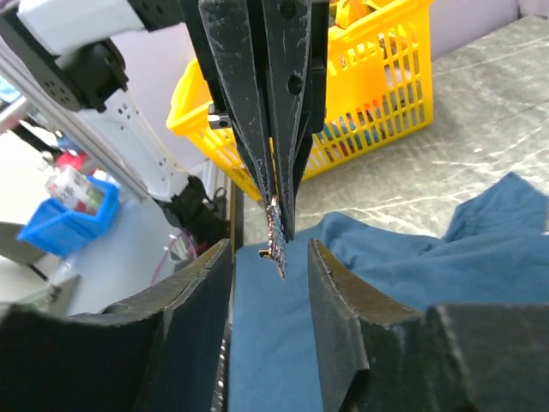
Give me the range from the camera to the point at <335, 66>.
Options: 241 mm | 503 mm
503 mm
What is the direct line distance between the point at <312, 248> and the point at <335, 66>?
Options: 116 mm | 227 mm | 443 mm
443 mm
I need to know if the point at <243, 46> is closer than 300 mm to the camera.
Options: Yes | No
Yes
The point at <382, 93> is how far from the point at <472, 141>?
Options: 240 mm | 168 mm | 344 mm | 117 mm
168 mm
How far is the point at <426, 55> from where the picture was taken?
Options: 64 mm | 513 mm | 128 mm | 256 mm
513 mm
distance camera the point at <472, 141>
Options: 310 mm | 974 mm | 549 mm
549 mm
Give an estimate of the distance between the point at <426, 55> and the point at <243, 46>.
Options: 172 mm | 105 mm | 458 mm | 280 mm
458 mm
